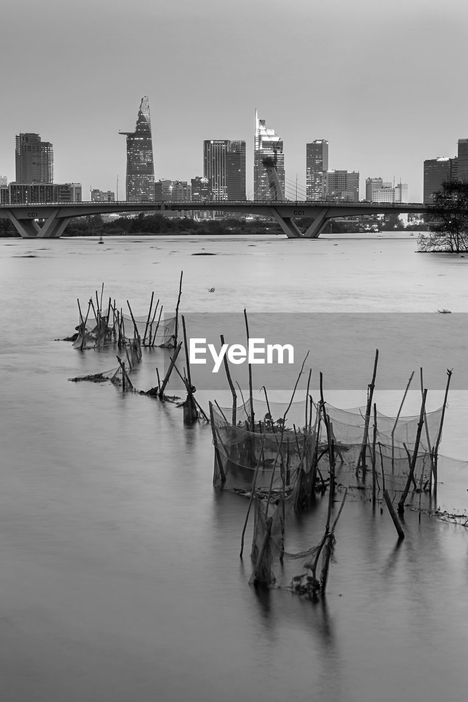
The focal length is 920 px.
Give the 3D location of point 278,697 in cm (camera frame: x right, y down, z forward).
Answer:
(23, 180, 478)

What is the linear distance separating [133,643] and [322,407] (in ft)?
11.6

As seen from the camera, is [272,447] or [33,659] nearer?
[33,659]

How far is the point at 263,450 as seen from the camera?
308 inches

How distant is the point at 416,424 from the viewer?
27.8 ft

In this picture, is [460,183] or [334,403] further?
[460,183]

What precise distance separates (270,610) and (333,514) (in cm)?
192

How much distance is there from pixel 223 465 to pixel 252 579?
7.65ft

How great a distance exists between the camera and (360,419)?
8820 millimetres

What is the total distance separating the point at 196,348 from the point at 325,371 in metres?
4.24

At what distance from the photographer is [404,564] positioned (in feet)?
21.5

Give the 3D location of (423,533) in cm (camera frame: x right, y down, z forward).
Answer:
(147, 141, 711)

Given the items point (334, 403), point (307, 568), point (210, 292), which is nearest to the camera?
point (307, 568)

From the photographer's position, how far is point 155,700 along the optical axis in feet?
15.6

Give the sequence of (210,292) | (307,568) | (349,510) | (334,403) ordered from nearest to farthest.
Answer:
(307,568), (349,510), (334,403), (210,292)

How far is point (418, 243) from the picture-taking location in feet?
259

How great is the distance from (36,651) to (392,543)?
9.43 feet

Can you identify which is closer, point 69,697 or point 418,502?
point 69,697

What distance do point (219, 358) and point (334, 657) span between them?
11521 millimetres

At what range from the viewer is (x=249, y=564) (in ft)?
21.4

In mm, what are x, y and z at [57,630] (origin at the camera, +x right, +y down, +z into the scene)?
(-1048, 1664, 5484)

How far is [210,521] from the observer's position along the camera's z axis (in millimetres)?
7520

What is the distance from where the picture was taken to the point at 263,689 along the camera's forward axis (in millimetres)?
4859
